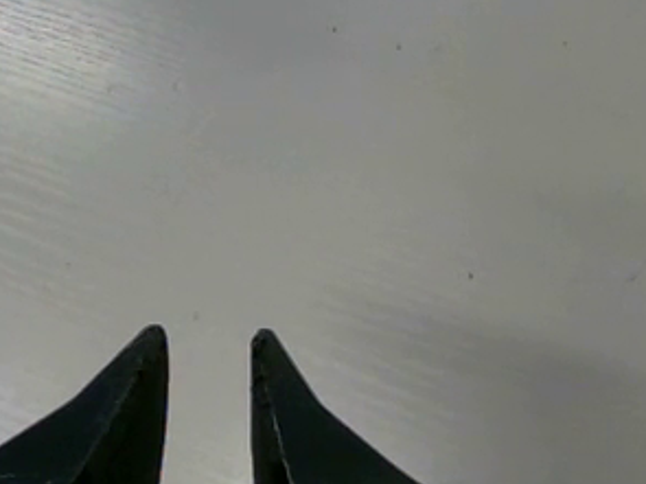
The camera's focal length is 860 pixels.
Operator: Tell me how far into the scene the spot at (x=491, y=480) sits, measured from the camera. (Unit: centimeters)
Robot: Roughly 31.2 cm from the viewpoint.
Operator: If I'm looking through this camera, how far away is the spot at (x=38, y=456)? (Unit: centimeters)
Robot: That's 8.8 cm.
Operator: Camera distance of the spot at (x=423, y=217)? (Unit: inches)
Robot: I'd estimate 11.8 in.
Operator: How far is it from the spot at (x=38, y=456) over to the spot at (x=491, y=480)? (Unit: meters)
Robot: That's roughly 0.249 m.
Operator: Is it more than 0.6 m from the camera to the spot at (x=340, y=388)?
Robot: no
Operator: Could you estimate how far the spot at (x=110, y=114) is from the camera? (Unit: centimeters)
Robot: Close to 28.8 cm.
